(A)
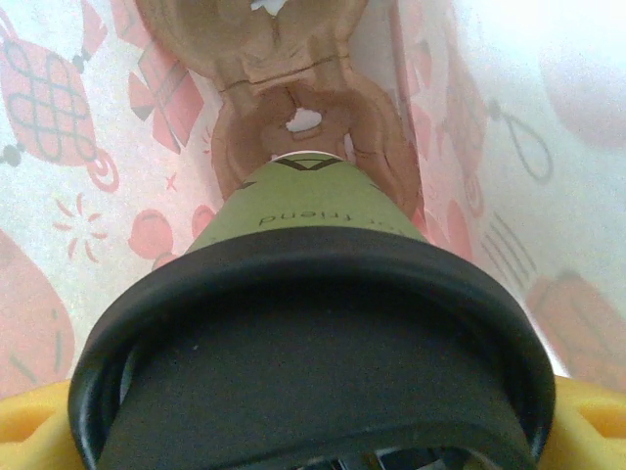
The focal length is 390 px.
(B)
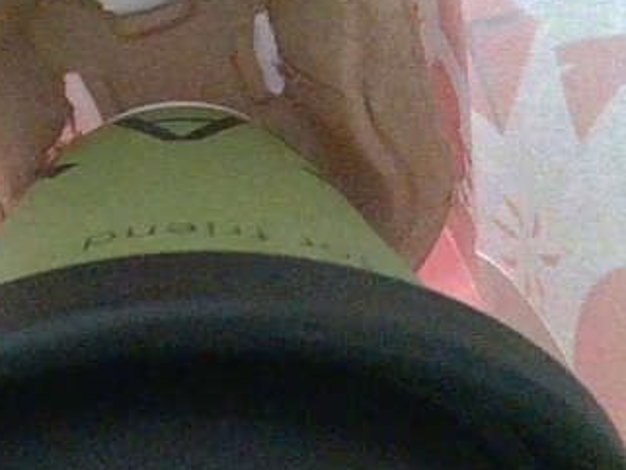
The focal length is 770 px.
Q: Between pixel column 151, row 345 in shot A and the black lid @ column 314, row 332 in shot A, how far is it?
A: 29 millimetres
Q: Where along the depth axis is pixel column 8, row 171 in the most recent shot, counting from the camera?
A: 158 millimetres
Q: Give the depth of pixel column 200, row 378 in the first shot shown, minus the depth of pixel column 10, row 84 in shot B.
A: -98 millimetres
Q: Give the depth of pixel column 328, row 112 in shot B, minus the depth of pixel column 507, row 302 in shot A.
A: 102 millimetres
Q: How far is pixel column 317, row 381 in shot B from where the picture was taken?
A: 63 millimetres
